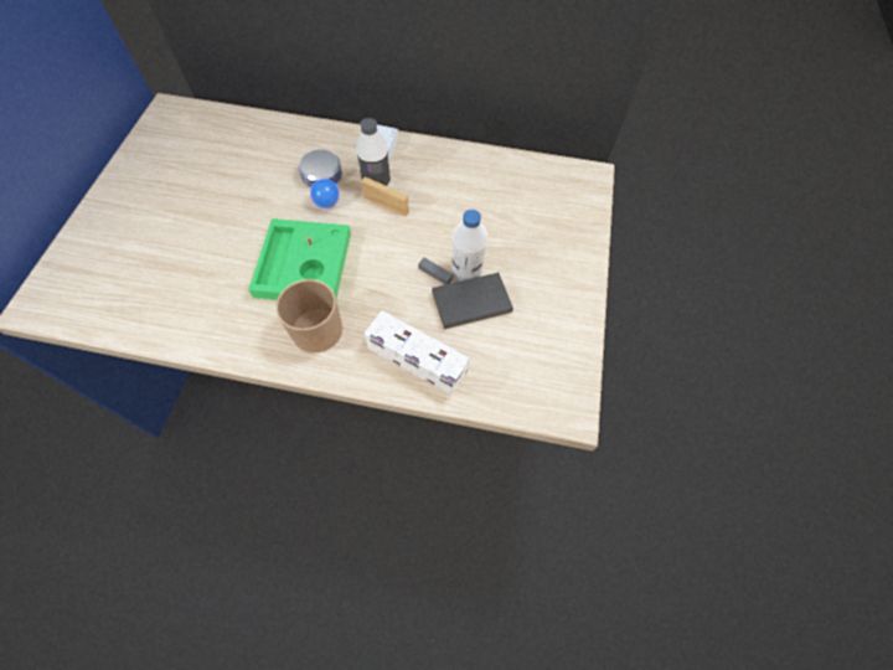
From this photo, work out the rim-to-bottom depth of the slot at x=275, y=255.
18 millimetres
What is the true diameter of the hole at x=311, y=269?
45 millimetres
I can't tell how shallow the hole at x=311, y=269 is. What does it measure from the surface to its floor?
26 millimetres
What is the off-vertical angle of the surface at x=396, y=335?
90 degrees
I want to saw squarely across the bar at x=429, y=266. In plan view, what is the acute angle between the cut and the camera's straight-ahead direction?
35 degrees
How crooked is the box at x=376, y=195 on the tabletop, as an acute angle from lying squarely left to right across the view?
29 degrees
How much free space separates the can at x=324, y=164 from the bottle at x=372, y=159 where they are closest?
45 millimetres
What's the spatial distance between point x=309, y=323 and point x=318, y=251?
140 millimetres
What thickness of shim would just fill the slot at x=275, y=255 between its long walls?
40 millimetres
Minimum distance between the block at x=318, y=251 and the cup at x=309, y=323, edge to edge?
7 millimetres
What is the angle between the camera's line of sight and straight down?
28 degrees
